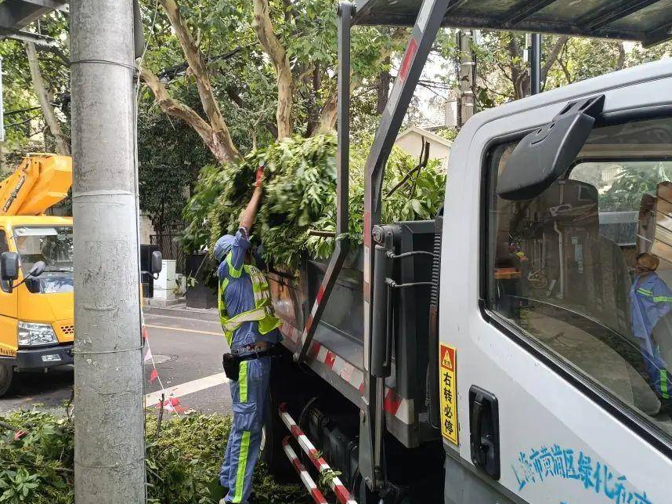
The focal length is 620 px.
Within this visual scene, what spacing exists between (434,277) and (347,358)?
85 cm

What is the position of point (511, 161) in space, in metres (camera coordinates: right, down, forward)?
(0.45, -0.23, 1.61)

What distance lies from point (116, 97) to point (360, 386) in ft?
5.78

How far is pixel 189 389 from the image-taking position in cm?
733

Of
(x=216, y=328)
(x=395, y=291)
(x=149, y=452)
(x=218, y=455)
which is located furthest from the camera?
(x=216, y=328)

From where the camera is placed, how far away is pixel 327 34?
24.6 feet

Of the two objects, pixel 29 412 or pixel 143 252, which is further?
pixel 143 252

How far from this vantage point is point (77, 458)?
299 centimetres

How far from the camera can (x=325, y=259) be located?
10.5 feet

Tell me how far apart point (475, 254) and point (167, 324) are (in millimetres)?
11454

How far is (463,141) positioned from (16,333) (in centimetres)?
625

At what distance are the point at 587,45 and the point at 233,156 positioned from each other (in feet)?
25.8

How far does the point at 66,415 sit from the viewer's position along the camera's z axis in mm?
3998

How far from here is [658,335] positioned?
1.60 meters

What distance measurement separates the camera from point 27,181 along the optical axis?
7.90 metres

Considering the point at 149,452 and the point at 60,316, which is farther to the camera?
the point at 60,316

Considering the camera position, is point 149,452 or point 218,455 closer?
point 149,452

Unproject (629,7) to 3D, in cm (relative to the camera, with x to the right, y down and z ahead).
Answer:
(142, -118, 305)

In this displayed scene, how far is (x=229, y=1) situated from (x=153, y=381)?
16.5ft

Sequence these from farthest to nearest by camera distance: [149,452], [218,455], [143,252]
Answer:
[143,252] > [218,455] > [149,452]

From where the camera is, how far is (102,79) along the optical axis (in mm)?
2857

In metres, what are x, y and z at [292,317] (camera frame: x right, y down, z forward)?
(-0.28, 0.41, 3.93)

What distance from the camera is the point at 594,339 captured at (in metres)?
1.71
